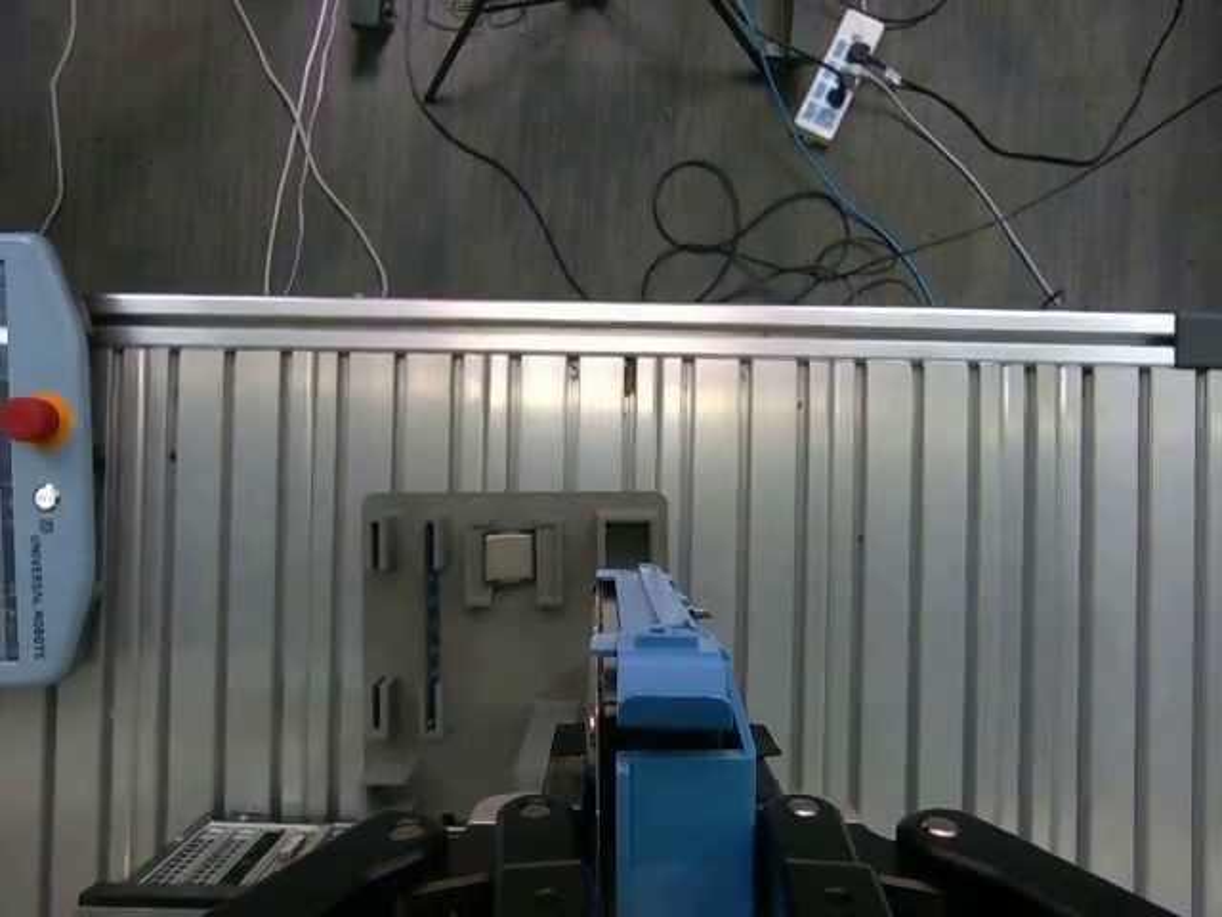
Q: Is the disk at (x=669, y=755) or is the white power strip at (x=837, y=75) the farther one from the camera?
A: the white power strip
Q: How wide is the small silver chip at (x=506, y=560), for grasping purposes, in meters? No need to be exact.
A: approx. 0.03 meters
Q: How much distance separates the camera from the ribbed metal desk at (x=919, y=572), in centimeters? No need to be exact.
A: approx. 52 centimeters
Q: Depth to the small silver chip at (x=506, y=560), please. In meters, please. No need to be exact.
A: approx. 0.51 meters
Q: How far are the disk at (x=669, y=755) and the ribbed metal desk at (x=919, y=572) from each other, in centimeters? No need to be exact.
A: approx. 46 centimeters
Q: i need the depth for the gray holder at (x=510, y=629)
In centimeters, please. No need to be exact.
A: approx. 51 centimeters
